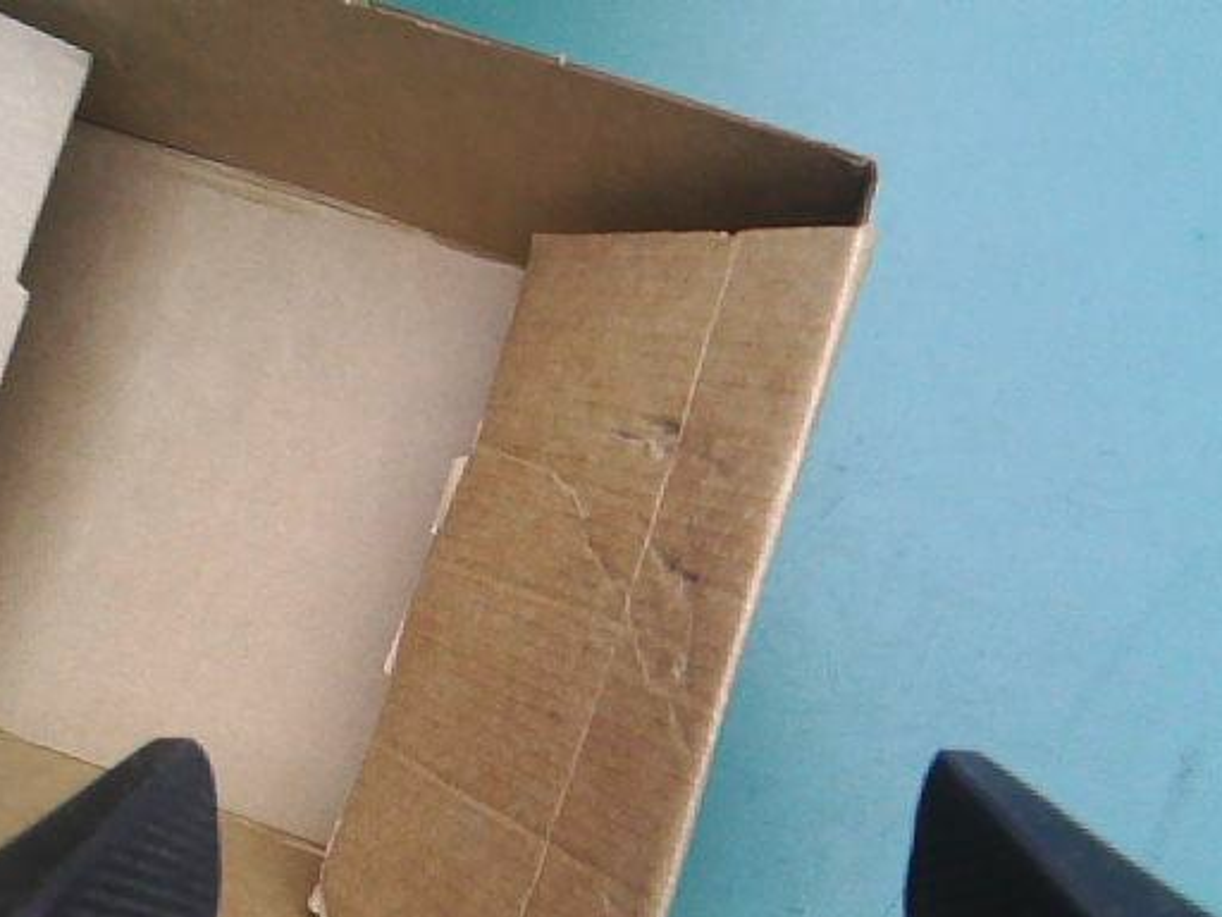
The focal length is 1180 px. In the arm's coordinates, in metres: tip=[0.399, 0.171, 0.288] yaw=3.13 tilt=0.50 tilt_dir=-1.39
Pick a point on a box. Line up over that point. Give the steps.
Box: pixel (292, 275)
Where the gripper would land: (627, 734)
Offset right in the picture ≈ -0.097 m
Offset up in the picture ≈ 0.127 m
Picture right, in the arm's axes = (cos(yaw), sin(yaw)) = (cos(3.13), sin(3.13)) = (-1.000, 0.012)
Picture up, in the arm's axes = (-sin(yaw), cos(yaw)) = (-0.012, -1.000)
Move = offset right × picture right + offset up × picture up = -0.097 × (-1.000, 0.012) + 0.127 × (-0.012, -1.000) = (0.095, -0.128) m
Target = tip + move = (0.399, 0.171) + (0.095, -0.128) = (0.494, 0.043) m
Length of the move = √(0.095² + (-0.128)²) = 0.159 m
Already lined up (within 0.02 m)? 0.159 ≥ 0.02, so no
